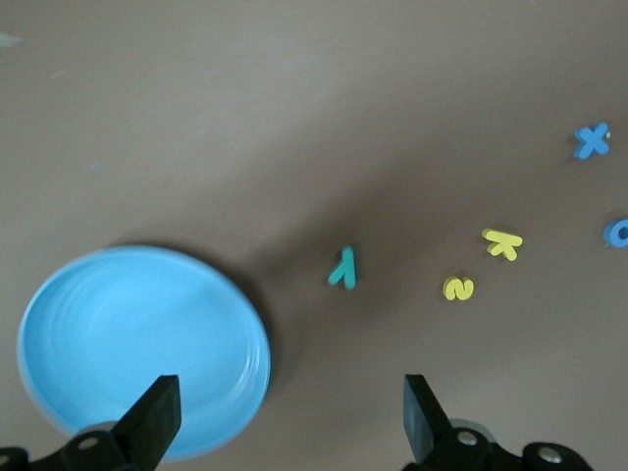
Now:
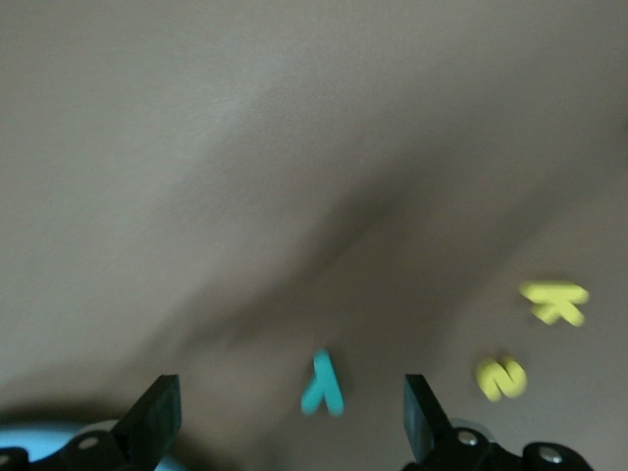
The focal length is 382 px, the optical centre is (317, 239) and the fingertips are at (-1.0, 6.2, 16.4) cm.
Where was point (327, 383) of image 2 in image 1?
[347, 266]
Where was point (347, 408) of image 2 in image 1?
[356, 286]
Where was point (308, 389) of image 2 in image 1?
[334, 268]
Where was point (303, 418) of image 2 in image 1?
[328, 286]
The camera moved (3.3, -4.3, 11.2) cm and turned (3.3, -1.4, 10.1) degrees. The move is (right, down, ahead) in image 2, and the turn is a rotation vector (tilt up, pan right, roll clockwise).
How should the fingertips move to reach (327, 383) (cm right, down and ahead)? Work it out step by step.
In image 1: (347, 266)
Lens distortion: small
With the camera's turn undone = (347, 266) rotated by (-3.3, 1.4, -10.1) degrees = (363, 282)
Parallax in y = 282 - 383 = -101 px
Pixels from centre = 282 - 239 = 43 px
Depth = (focal length × move down - pixels from centre × move ahead) / parallax = (382 × (-4.3) - 43 × 11.2) / (-101) = (-1642.6 - 481.6) / (-101) = -2124.2 / (-101) = 21.0 cm
Right of the camera = (x - centre x) × depth / focal length = (327 - 317) × 21.0 / 382 = 0.5 cm
Down from the camera = (y - centre y) × depth / focal length = (383 - 239) × 21.0 / 382 = 7.9 cm
Offset = (right, down, depth) - fingertips = (0.5, 7.9, 21.0) - (-1.0, 6.2, 16.4) = (1.5, 1.7, 4.6) cm
Between the fingers? no
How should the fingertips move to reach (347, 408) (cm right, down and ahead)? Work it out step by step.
In image 1: (356, 286)
Lens distortion: small
With the camera's turn undone = (356, 286) rotated by (-3.3, 1.4, -10.1) degrees = (375, 300)
Parallax in y = 300 - 408 = -108 px
Pixels from centre = 300 - 239 = 61 px
Depth = (focal length × move down - pixels from centre × move ahead) / parallax = (382 × (-4.3) - 61 × 11.2) / (-108) = (-1642.6 - 683.2) / (-108) = -2325.8 / (-108) = 21.5 cm
Right of the camera = (x - centre x) × depth / focal length = (347 - 317) × 21.5 / 382 = 1.7 cm
Down from the camera = (y - centre y) × depth / focal length = (408 - 239) × 21.5 / 382 = 9.5 cm
Offset = (right, down, depth) - fingertips = (1.7, 9.5, 21.5) - (-1.0, 6.2, 16.4) = (2.7, 3.3, 5.1) cm
Between the fingers? no
